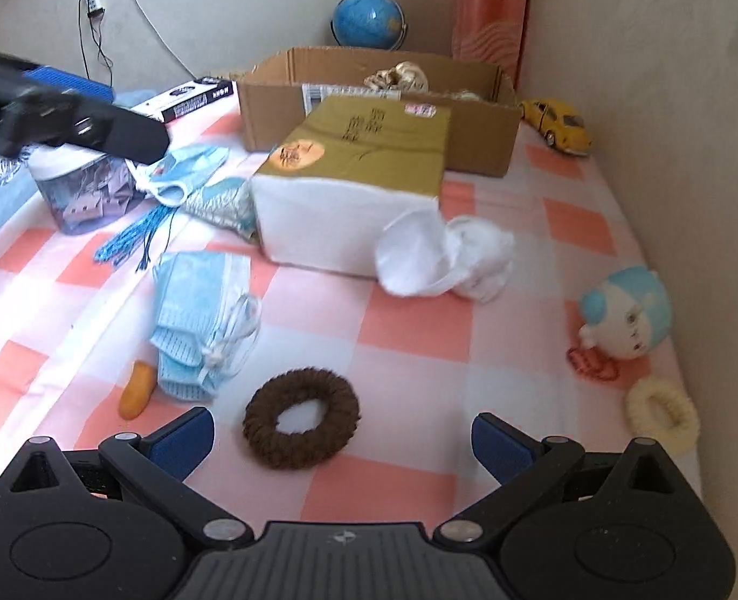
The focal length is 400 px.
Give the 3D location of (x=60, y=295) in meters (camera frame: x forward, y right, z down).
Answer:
(0.212, -0.207, -0.006)

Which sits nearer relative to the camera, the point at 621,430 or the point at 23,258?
the point at 621,430

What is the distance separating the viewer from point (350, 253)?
0.212 metres

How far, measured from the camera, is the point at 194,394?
6.45 inches

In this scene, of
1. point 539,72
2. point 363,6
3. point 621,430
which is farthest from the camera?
point 363,6

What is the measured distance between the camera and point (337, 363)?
0.608ft

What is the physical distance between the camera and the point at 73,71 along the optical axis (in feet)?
3.884

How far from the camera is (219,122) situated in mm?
396

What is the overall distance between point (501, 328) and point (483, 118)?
0.545 feet

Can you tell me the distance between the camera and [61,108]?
0.083 metres

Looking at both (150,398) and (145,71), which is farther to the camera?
(145,71)

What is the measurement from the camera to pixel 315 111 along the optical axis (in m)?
0.247

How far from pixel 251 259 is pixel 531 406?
176 millimetres

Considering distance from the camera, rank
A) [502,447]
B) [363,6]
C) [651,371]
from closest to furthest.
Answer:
[502,447], [651,371], [363,6]

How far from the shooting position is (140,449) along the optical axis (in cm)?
8.4

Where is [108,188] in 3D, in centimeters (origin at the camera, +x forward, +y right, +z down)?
(25.5, -20.0, -8.9)

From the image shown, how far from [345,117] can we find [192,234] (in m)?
0.128

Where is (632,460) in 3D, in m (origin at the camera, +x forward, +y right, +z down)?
(0.070, 0.060, 0.035)

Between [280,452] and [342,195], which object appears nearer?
[280,452]

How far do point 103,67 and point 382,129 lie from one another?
170.5 cm

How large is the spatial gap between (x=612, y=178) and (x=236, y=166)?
1.143ft

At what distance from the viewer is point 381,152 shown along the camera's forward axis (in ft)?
0.671

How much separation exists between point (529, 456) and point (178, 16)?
5.239ft
